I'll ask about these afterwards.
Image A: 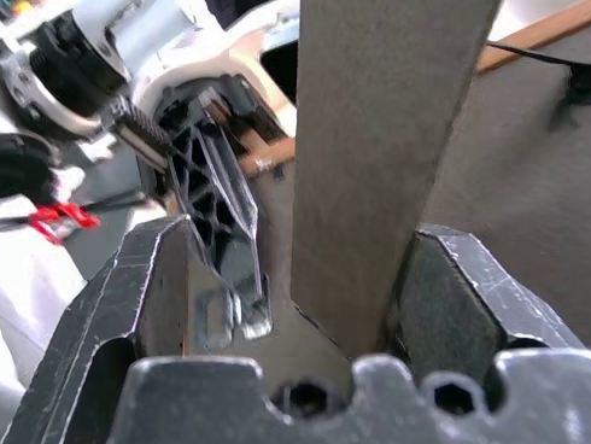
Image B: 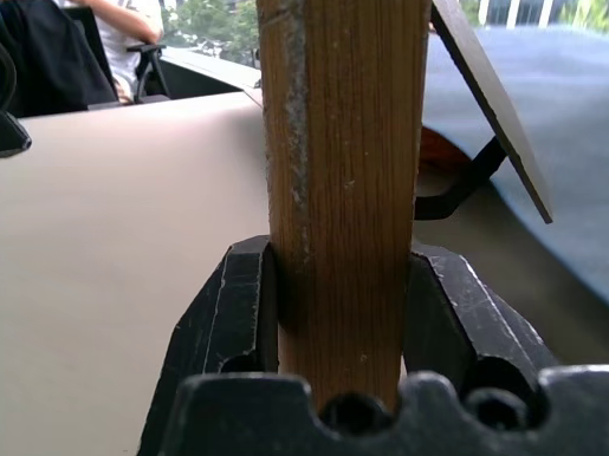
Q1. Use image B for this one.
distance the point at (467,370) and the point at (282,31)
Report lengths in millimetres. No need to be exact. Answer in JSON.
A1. {"result_mm": 60}

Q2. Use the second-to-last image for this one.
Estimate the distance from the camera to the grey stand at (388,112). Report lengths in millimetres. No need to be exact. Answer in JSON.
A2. {"result_mm": 86}

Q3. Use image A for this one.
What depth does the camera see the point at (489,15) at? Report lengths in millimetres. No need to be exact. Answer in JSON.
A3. {"result_mm": 70}

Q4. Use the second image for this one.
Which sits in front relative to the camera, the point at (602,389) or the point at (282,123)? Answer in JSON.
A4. {"result": "point at (602,389)"}

